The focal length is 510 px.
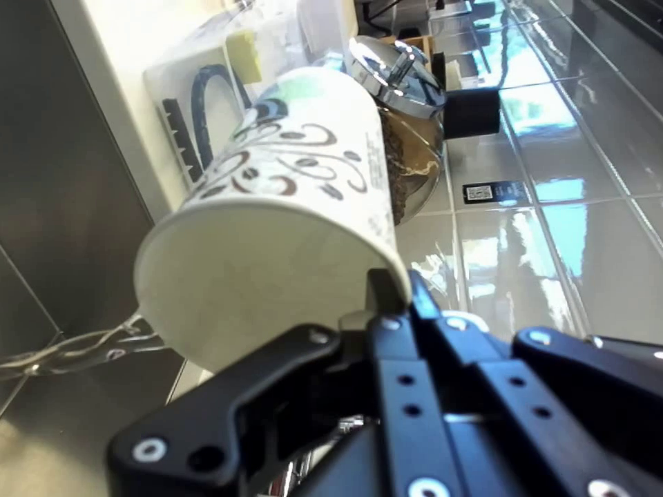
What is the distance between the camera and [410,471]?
73mm

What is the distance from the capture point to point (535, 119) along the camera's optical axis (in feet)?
13.420

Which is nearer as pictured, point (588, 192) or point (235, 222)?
point (235, 222)

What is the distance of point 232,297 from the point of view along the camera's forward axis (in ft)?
0.509

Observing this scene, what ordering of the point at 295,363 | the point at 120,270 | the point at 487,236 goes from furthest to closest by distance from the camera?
the point at 487,236 > the point at 120,270 > the point at 295,363

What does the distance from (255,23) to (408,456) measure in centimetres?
34.2

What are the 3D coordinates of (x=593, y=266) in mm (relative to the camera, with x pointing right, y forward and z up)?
(1501, 3023, -106)

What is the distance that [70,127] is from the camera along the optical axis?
0.328m

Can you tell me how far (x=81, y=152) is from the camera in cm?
34.0

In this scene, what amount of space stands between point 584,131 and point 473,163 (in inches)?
34.82

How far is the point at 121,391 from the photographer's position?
17.02 inches

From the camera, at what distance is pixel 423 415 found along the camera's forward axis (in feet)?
0.289

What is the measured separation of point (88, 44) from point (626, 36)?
18.175 feet

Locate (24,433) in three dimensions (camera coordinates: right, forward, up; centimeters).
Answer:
(-24.5, 38.9, -14.8)

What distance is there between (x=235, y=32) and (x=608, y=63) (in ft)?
16.382

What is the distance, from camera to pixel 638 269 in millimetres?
2959

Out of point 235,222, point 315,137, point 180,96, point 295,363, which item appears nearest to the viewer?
point 295,363

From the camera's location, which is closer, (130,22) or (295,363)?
(295,363)

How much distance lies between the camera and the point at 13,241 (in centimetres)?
40.0

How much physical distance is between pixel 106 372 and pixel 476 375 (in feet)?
1.360

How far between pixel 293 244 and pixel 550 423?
0.078 metres

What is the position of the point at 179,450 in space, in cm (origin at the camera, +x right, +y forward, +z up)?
(-2.6, 8.4, -3.4)

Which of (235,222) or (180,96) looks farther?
(180,96)
